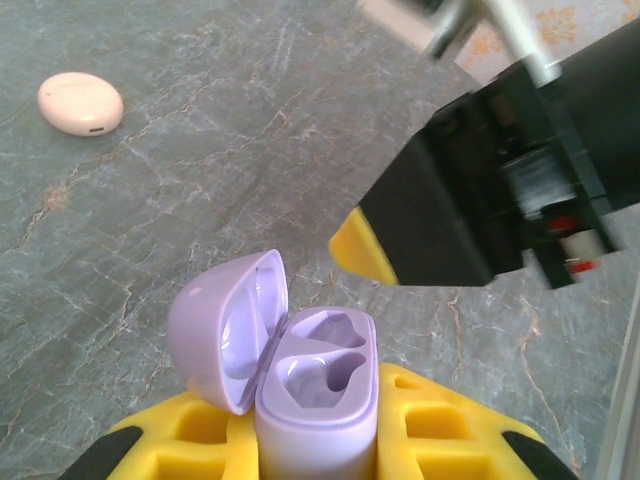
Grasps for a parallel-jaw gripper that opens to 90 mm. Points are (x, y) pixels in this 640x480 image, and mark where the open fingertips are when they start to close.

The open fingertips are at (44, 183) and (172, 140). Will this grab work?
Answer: No

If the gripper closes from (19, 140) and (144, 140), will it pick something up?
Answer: No

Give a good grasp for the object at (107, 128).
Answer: [[19, 110], [139, 116]]

